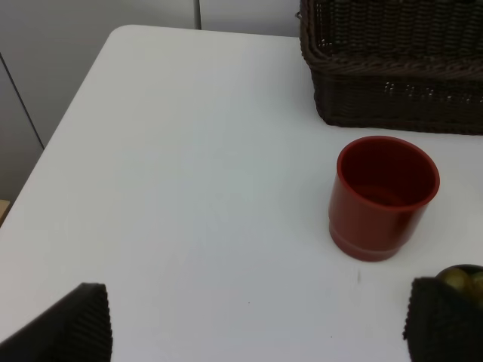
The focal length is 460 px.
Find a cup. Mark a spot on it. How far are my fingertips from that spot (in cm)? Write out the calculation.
Where the fingertips would meet: at (258, 295), depth: about 12.4 cm
Cup: at (386, 184), depth: about 42.7 cm
Ahead = object depth - fingertip depth = 42.7 - 12.4 = 30.3 cm
Right of the fingertips: about 12.8 cm
Down from the fingertips: about -3.0 cm
Straight-line distance = sqrt(ahead^2 + right^2 + down^2) = sqrt(30.3^2 + 12.8^2 + (-3.0)^2) = 33.0 cm
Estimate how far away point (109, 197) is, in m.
0.446
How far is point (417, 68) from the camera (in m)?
0.434
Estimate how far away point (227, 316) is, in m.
0.373
